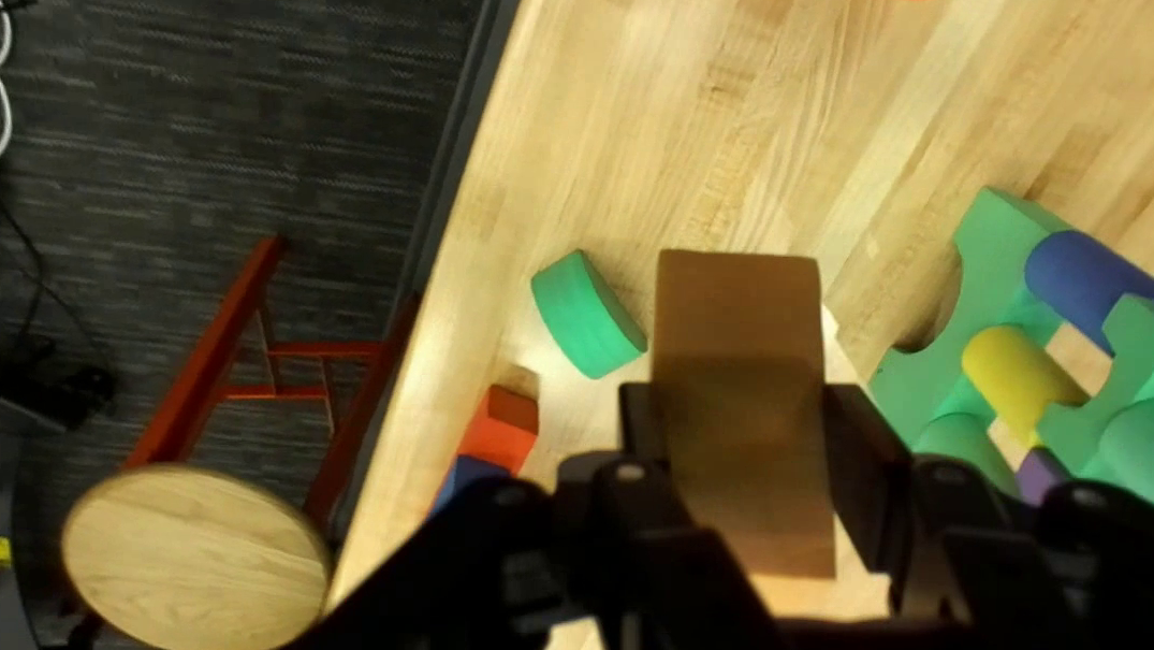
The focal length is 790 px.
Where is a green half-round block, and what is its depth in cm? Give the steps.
Pixel: (586, 317)
Endpoints: (548, 267), (620, 366)
Apparent span = sqrt((620 - 548)^2 + (366 - 267)^2) = 122 px
Real span: about 7.4 cm
Distance = focal length * real span / apparent span = 790 * 7.4 / 122 = 47.9 cm
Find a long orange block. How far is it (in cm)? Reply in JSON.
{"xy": [739, 317], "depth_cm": 17.9}
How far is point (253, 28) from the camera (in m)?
1.275
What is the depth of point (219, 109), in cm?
133.6
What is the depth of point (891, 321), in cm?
51.8
